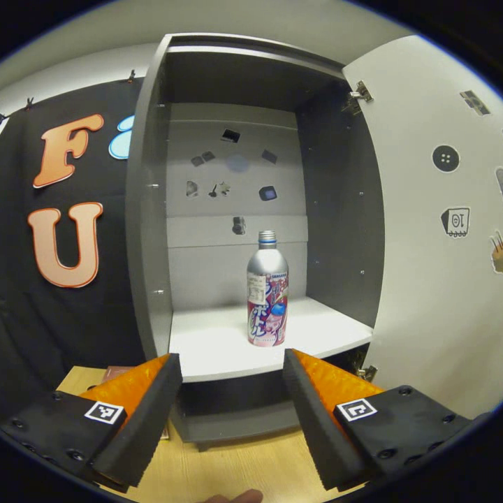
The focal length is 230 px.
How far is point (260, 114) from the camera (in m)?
0.523
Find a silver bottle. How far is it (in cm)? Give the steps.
Location: (269, 267)
Edge pixels: (247, 288), (288, 288)
Size in pixels = 288 - 247 = 41 px
Physical size: about 6.0 cm
Depth = focal length * physical size / size in pixels = 230 * 6.0 / 41 = 33.7 cm
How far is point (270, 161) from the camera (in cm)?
54.9
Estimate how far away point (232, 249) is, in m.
0.548
